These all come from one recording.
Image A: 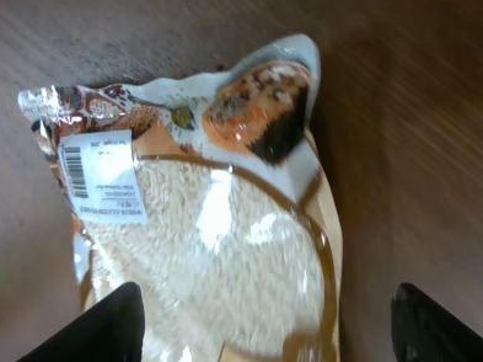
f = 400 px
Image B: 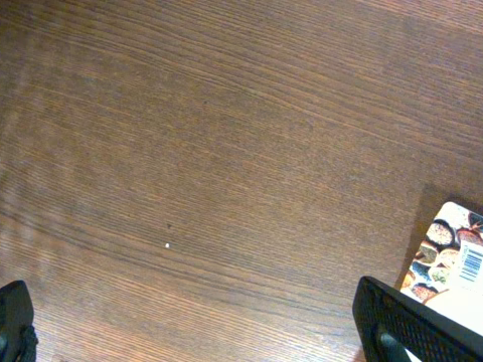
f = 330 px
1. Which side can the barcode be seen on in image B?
right
